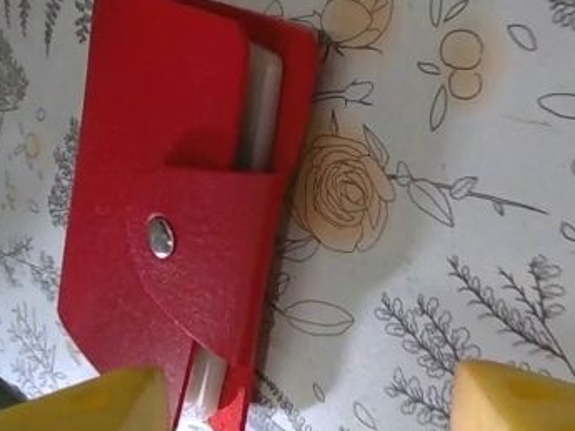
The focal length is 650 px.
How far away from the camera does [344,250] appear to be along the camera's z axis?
5.74 inches

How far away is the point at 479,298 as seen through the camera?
12.5 cm

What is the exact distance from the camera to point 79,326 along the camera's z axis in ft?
0.66

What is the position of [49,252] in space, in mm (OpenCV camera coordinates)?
(-86, 13, 238)

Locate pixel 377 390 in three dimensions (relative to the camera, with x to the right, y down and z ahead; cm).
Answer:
(2.0, 3.8, 14.5)

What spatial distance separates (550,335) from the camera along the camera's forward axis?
0.383 ft

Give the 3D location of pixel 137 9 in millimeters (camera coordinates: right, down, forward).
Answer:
(-38, -52, 160)

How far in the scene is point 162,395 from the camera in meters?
0.10

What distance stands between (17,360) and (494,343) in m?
0.21

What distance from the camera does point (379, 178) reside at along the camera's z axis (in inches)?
5.38

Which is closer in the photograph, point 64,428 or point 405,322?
point 64,428

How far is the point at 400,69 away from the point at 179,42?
5.3 cm

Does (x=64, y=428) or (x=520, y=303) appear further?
(x=520, y=303)

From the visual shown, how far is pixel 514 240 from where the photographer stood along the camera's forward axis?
0.389 feet

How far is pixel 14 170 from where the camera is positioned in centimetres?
24.9

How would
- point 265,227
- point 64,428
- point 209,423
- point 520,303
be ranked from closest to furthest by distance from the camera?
point 64,428
point 520,303
point 265,227
point 209,423

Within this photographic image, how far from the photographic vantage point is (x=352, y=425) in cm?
15.1

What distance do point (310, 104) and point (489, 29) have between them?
3.9cm

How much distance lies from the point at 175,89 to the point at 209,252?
39 mm

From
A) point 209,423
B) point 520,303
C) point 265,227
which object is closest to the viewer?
point 520,303

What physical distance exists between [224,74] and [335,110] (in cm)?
2.6

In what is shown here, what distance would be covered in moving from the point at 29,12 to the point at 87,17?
39mm

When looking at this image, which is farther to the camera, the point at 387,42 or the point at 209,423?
the point at 209,423
